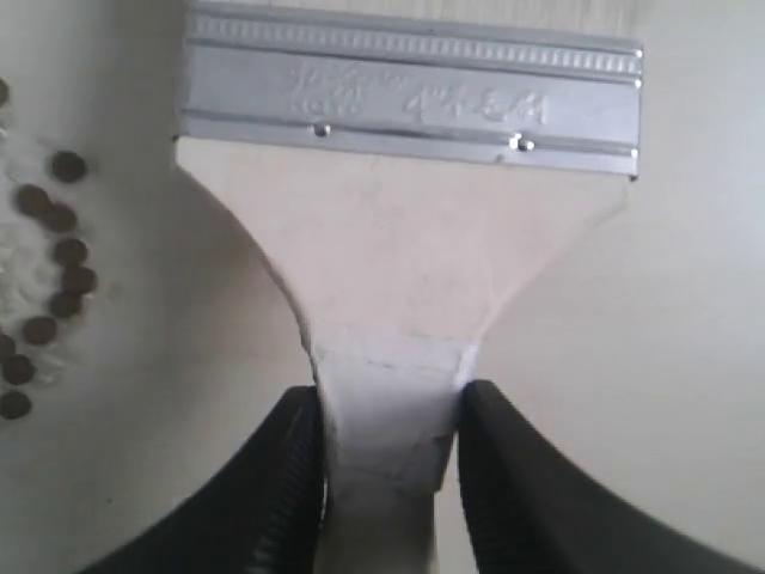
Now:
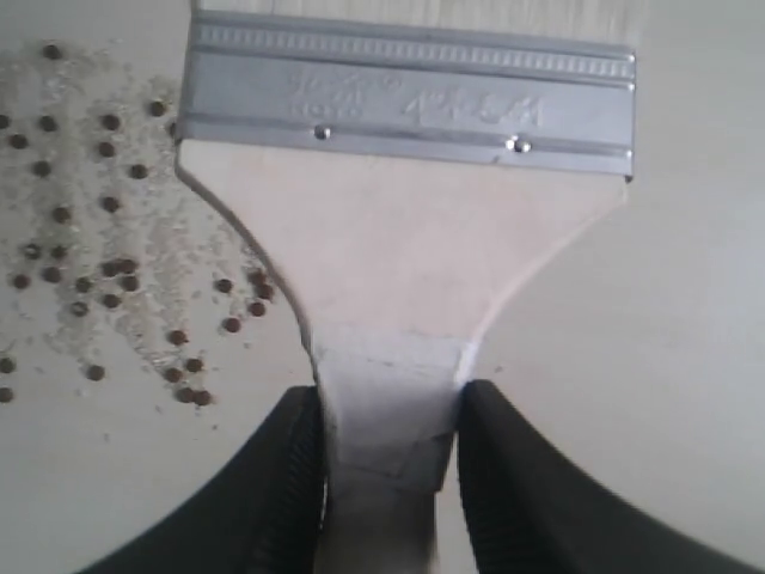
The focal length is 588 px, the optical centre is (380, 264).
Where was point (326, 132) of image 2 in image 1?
moved
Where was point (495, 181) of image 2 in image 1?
moved
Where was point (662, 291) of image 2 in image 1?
[733, 218]
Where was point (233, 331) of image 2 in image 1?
out of view
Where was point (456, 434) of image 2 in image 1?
on the gripper
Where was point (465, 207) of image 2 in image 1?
moved
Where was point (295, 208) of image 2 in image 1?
moved
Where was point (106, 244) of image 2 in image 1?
out of view
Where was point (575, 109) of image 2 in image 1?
moved
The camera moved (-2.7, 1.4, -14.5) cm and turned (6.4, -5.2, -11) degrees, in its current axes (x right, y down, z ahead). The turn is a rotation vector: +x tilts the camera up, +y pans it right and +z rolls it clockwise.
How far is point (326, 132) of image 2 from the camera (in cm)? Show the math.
In image 1: it moved, so can't triangulate
Estimated depth ≈ 9.8 cm
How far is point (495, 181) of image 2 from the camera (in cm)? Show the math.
In image 1: it moved, so can't triangulate
Estimated depth ≈ 9.8 cm
